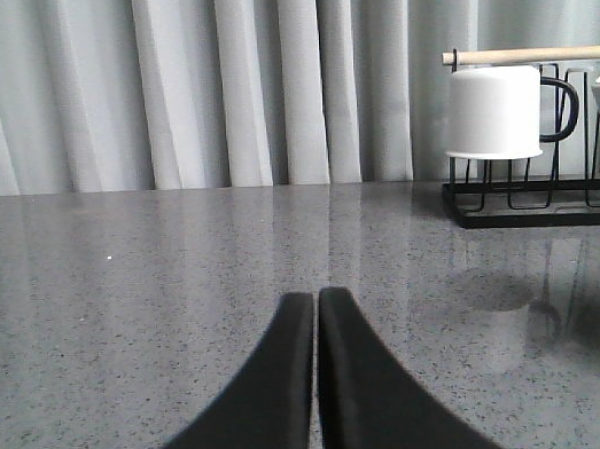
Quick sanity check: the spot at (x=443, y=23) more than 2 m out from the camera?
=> no
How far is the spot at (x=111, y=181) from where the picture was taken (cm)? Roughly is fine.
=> It's about 81 cm away.
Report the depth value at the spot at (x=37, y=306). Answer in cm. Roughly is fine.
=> I'd say 47 cm.
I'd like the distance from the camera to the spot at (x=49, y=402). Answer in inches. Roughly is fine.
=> The camera is 14 in from the spot at (x=49, y=402).
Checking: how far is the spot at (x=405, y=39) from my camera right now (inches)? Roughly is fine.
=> Depth: 30 in.
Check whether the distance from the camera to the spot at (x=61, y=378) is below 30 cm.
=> no
